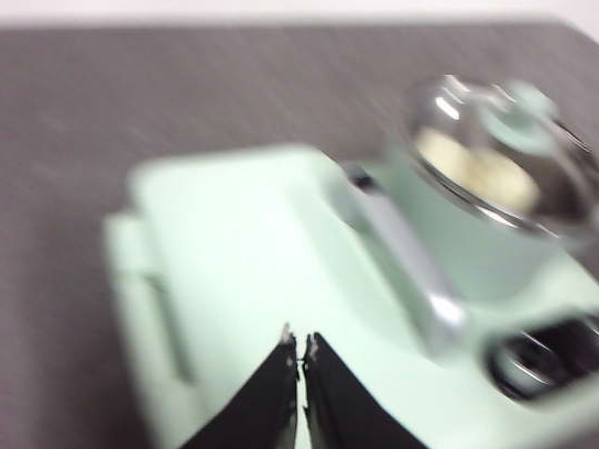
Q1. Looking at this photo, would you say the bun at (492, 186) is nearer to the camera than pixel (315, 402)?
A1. No

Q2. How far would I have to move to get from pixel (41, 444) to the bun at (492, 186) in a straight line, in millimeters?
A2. 360mm

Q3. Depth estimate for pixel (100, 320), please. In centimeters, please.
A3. 37.1cm

